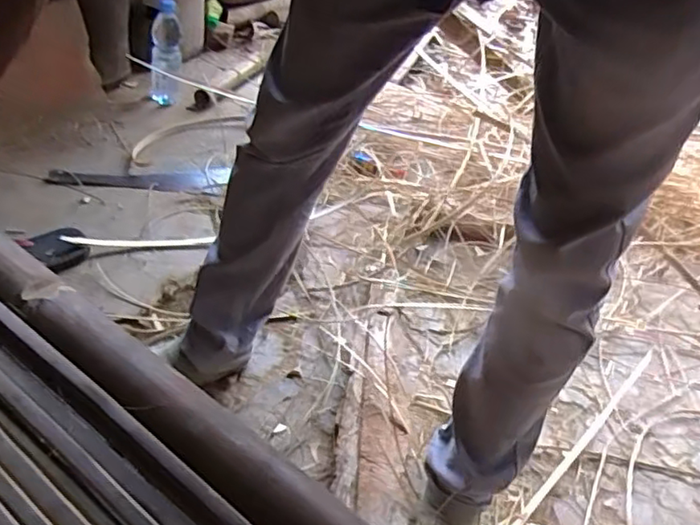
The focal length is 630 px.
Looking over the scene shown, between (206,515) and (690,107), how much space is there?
0.475 metres

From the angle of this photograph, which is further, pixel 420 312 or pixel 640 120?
pixel 420 312

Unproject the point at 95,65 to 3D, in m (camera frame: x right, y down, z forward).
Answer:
(-0.516, -0.400, 1.228)

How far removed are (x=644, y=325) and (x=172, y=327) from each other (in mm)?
836

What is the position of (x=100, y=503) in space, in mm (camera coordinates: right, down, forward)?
(-163, 157, 405)

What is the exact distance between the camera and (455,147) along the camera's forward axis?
143.2cm

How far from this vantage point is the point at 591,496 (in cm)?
89.2

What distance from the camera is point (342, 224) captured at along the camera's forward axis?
121.2 centimetres

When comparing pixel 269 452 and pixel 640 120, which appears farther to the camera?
pixel 640 120

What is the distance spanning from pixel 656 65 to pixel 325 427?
0.614m

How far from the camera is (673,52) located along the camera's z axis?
19.26 inches

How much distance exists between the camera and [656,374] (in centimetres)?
109.4

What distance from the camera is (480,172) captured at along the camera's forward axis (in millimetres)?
1327

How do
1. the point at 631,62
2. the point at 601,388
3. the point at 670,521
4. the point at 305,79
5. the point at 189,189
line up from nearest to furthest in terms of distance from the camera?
the point at 631,62
the point at 305,79
the point at 670,521
the point at 601,388
the point at 189,189

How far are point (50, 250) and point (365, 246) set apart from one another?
52.5 cm

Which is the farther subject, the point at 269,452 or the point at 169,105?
the point at 169,105

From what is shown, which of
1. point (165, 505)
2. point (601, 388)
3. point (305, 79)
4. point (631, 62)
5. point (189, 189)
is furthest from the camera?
point (189, 189)

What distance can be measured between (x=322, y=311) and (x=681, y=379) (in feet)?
2.038

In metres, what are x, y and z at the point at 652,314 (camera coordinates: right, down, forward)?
(0.560, 0.094, 1.196)

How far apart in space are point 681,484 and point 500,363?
466 mm

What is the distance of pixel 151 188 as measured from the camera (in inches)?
44.75

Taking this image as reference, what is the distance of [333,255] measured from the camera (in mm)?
1166

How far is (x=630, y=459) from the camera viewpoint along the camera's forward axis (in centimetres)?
94.3
